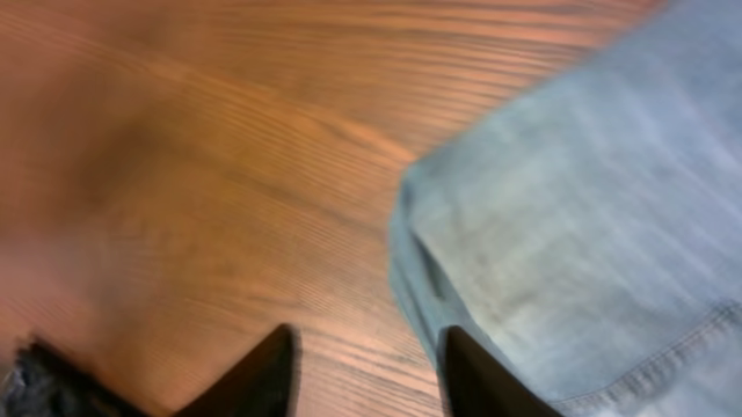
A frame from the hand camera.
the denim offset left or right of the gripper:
5.4 in to the right.
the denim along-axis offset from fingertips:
6.3 in.
